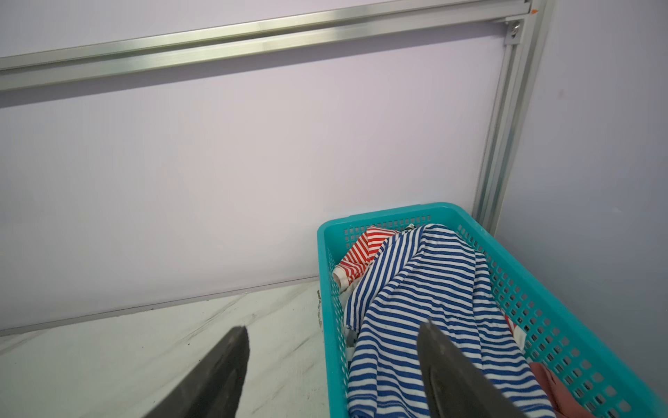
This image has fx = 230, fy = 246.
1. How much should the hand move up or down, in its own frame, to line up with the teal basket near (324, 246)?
142 mm down.
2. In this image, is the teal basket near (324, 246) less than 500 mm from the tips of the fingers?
Yes.
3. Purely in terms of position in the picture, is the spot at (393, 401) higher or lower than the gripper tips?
Lower.
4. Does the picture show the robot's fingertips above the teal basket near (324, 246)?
No.
